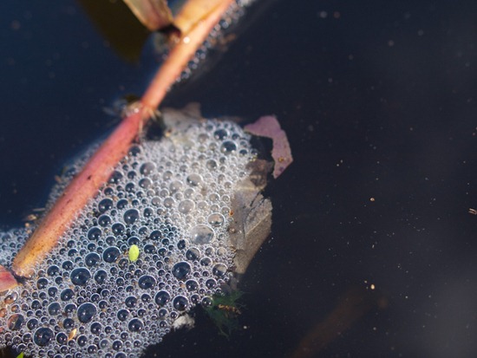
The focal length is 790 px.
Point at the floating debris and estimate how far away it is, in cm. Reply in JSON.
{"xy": [277, 139], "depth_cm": 25.4}
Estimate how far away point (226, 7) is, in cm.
27.7
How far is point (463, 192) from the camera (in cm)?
24.1
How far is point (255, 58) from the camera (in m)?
0.268
